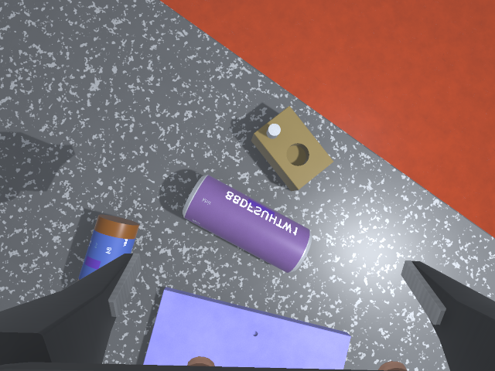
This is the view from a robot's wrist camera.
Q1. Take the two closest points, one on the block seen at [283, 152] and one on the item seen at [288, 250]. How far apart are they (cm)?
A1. 3.1 centimetres

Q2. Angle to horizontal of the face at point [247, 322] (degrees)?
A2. 0 degrees

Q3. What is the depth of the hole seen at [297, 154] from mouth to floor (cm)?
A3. 1.4 centimetres

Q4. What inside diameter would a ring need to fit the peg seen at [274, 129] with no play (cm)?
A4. 1.3 centimetres

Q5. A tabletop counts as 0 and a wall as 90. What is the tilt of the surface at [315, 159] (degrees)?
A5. 0 degrees

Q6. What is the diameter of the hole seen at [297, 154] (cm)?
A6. 2.5 centimetres

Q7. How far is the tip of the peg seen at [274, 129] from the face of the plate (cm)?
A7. 1.5 centimetres

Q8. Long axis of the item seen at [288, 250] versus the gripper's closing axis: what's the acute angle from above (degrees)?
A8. 27 degrees

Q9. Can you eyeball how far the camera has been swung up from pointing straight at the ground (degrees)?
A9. 5 degrees

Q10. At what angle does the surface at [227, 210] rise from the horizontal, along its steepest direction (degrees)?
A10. 6 degrees

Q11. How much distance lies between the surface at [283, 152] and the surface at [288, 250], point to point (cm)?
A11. 10.2 centimetres

